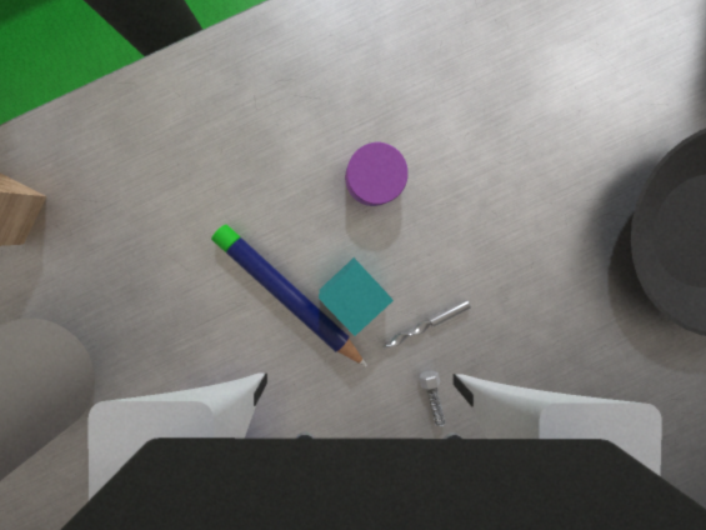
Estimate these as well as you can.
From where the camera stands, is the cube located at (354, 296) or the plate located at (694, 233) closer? the cube
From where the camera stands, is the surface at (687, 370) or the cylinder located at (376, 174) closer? the cylinder located at (376, 174)
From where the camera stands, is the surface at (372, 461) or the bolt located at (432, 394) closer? the surface at (372, 461)
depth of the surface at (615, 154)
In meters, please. roughly 0.275 m
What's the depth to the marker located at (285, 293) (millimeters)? roughly 253 mm
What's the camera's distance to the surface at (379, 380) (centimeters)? roughly 28.0 cm
